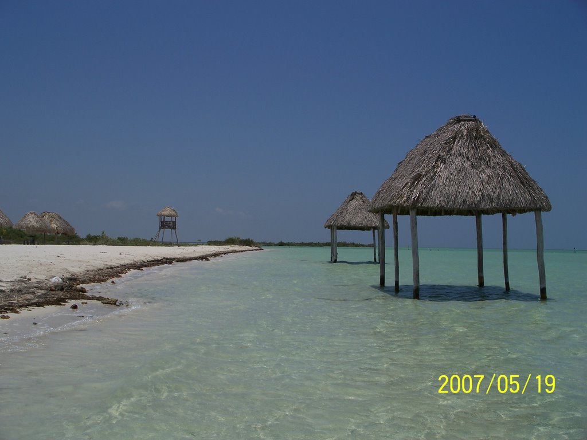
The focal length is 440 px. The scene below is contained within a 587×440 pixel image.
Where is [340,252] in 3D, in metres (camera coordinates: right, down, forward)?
(5.07, 3.53, 46.66)

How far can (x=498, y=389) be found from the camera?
151 inches

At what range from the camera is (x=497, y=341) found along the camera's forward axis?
5.67m

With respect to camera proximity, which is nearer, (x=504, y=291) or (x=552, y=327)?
(x=552, y=327)

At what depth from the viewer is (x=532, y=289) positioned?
12.2 m

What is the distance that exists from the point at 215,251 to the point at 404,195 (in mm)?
28804

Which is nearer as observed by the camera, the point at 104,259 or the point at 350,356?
the point at 350,356

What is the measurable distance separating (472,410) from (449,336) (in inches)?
107

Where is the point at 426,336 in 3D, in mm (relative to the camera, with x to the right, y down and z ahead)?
(1816, 1582, 5934)

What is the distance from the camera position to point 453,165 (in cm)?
925

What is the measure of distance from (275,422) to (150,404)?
994 millimetres

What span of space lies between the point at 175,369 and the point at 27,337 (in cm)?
214

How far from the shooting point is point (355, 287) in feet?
39.4

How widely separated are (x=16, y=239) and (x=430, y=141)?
3437cm

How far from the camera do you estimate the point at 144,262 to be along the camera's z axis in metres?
19.1

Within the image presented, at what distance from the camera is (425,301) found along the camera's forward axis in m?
9.37

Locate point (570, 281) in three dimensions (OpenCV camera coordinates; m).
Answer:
(9.97, 2.20, 15.70)

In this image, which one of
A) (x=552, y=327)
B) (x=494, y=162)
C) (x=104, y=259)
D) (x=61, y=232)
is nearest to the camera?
(x=552, y=327)

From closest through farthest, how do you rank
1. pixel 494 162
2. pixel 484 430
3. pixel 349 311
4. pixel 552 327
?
pixel 484 430
pixel 552 327
pixel 349 311
pixel 494 162

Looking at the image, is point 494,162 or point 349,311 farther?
point 494,162

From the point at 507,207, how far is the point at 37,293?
352 inches

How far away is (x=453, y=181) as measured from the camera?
8.98 m

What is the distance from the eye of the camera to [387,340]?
5625 mm
